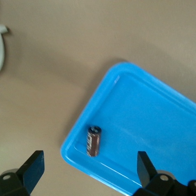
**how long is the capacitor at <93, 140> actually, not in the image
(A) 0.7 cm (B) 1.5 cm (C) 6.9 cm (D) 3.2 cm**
C

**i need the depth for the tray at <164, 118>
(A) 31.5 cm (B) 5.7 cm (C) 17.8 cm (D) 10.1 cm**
A

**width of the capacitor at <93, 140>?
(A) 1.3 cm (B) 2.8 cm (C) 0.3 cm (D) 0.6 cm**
B

